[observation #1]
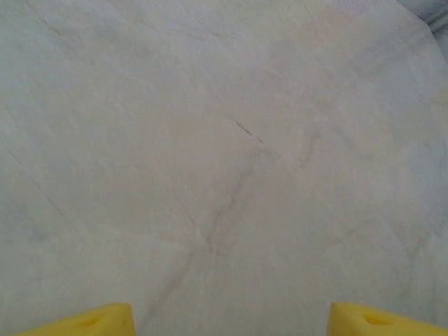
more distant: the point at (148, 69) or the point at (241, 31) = the point at (241, 31)
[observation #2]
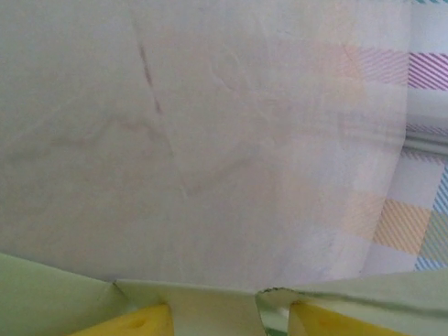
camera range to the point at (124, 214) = 9 centimeters
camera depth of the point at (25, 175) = 7 centimeters
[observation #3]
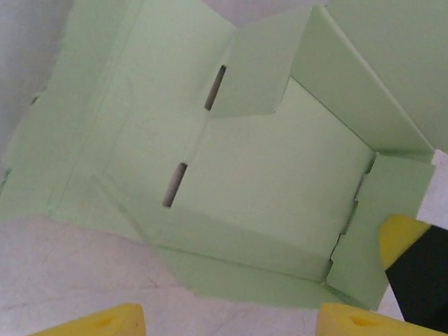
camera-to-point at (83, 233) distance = 14 centimeters
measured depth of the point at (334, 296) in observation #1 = 17 centimeters
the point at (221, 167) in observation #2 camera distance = 13 centimeters
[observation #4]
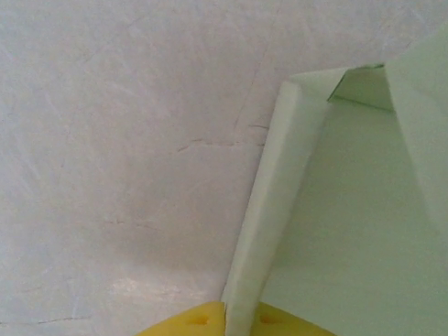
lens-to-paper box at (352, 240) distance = 11 centimeters
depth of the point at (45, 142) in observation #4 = 10 centimeters
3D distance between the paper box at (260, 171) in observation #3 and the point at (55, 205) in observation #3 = 10 centimeters
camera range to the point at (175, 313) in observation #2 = 9 centimeters
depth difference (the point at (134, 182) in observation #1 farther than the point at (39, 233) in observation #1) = 3 centimeters
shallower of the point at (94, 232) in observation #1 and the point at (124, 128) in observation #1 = the point at (94, 232) in observation #1
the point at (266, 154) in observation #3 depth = 19 centimeters
